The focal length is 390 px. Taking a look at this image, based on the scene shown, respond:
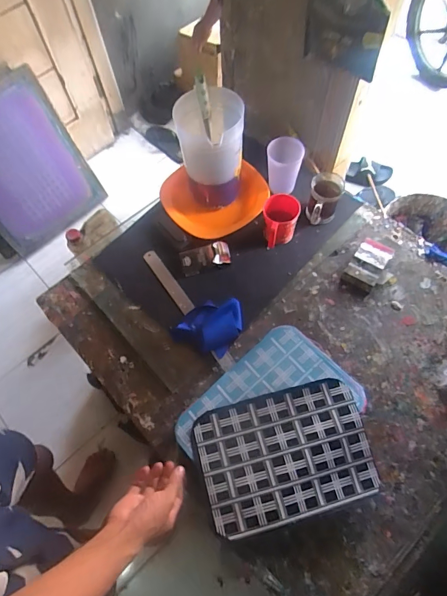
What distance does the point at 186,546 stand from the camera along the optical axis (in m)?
1.18

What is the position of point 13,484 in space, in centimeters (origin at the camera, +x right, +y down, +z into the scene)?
(-35.3, 31.5, 64.2)

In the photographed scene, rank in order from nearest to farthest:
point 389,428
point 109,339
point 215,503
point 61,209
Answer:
point 215,503 < point 389,428 < point 109,339 < point 61,209

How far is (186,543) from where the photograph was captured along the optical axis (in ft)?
3.89

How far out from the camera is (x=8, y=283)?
1.66 meters

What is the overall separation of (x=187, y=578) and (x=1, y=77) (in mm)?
1781

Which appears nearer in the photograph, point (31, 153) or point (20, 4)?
point (20, 4)

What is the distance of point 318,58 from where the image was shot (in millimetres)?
710

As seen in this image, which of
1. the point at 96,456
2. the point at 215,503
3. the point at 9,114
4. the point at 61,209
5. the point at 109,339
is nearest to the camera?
the point at 215,503

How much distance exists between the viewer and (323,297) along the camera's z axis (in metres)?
0.80

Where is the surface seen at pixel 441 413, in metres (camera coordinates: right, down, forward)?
(0.389, 0.206, 0.693)

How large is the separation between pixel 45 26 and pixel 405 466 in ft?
5.75

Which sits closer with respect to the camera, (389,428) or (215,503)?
(215,503)

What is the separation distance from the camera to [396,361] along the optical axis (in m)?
0.73

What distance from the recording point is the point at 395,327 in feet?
2.50

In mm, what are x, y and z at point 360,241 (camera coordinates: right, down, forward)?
(295, -121, 841)

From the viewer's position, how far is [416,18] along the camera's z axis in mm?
1767

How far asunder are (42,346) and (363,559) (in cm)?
131.8

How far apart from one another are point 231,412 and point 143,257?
15.86 inches

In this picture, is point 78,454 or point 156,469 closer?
point 156,469

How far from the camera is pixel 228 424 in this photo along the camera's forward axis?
2.069 feet

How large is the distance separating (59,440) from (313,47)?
1.36 metres

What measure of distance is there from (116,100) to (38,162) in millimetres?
482
